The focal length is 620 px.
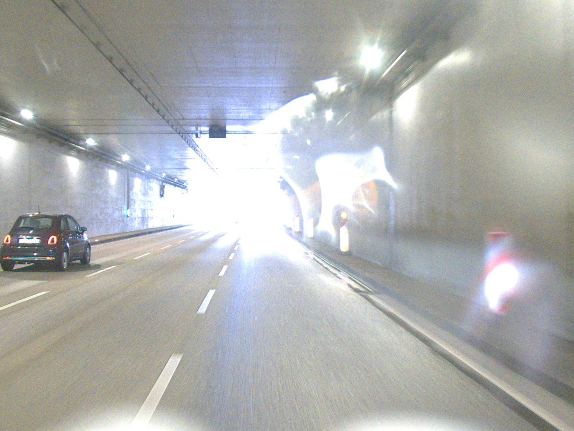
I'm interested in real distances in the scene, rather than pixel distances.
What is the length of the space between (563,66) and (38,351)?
674 centimetres

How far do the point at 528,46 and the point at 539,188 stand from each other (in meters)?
1.82

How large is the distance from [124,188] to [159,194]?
1576 centimetres

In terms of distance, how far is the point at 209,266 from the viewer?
18.0m

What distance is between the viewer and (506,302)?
27.4 feet

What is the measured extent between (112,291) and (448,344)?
6.77 meters

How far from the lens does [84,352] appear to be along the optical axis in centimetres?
673

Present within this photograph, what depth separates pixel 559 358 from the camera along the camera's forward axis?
20.4 feet

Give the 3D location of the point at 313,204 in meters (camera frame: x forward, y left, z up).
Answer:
(38.29, -1.61, 0.66)

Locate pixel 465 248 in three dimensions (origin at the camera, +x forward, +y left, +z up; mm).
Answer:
(10783, -3078, -543)

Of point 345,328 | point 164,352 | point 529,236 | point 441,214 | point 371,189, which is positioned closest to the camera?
point 164,352

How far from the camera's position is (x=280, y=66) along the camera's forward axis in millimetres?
16103

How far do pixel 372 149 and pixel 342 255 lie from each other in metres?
4.30

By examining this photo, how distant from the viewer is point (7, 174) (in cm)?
2200

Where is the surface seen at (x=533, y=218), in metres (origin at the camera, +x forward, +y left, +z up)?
(8.06, -3.16, -0.03)

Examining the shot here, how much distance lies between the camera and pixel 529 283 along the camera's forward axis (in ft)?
25.0

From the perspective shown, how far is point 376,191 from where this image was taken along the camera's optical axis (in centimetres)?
1868

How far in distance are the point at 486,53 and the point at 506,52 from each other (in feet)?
2.73

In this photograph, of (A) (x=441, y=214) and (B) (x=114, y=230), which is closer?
(A) (x=441, y=214)

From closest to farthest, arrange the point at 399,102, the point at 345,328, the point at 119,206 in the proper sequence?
the point at 345,328 → the point at 399,102 → the point at 119,206

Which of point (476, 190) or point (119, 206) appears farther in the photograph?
point (119, 206)

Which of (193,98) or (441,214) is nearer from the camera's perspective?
(441,214)

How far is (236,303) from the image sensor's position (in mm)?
10700
